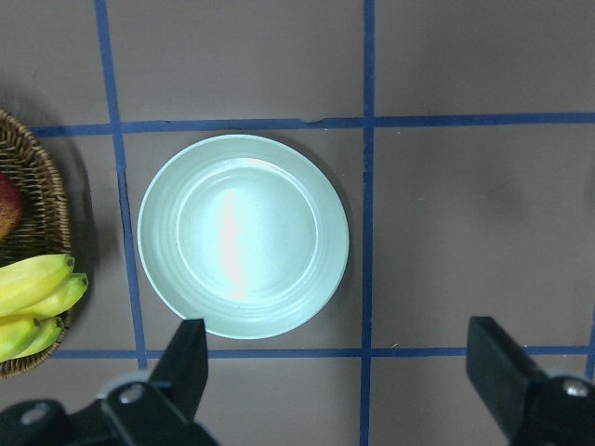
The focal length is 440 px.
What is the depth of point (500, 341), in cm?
12.5
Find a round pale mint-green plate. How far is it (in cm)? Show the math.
Location: (244, 232)
Opposite edges: (147, 188), (338, 284)
Apparent size = √((338 − 147)² + (284 − 188)²) = 214 px
True size ≈ 19.9 cm
Depth = focal length × true size / apparent size = 440 × 19.9 / 214 = 40.9 cm
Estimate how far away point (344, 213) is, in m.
0.427
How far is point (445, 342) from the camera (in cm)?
45.6
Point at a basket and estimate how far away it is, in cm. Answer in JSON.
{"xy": [42, 232], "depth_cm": 42.7}
